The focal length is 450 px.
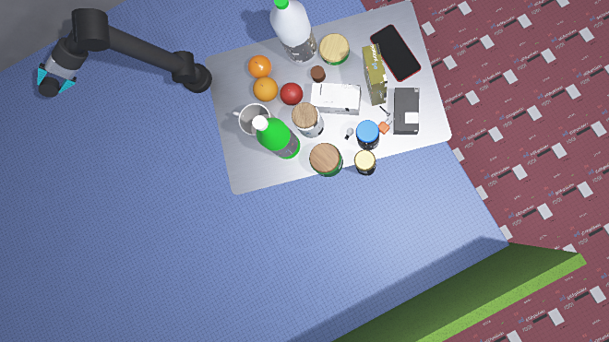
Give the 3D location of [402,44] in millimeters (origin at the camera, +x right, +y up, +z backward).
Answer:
(275, 353, -1232)

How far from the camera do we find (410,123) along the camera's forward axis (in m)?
1.16

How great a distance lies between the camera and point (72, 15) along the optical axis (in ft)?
3.57

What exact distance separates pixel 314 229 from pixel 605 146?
1.46 m

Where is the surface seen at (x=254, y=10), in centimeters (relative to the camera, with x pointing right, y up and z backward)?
(-14.8, 47.7, -132.5)

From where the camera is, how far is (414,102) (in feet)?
3.82

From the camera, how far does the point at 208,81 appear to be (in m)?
1.30

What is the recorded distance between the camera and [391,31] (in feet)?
4.07

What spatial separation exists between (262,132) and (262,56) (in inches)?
13.43

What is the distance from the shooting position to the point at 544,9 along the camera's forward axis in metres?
1.99

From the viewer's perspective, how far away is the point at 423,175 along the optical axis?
1.19 meters

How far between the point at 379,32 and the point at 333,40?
13.4 cm

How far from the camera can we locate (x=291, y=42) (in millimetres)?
1106

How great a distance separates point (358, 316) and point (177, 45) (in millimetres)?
932

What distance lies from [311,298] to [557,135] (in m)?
1.40

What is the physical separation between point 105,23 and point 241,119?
384 millimetres

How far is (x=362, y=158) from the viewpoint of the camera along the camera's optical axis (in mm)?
1089

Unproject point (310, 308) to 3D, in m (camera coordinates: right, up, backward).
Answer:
(0.017, -0.362, -1.202)
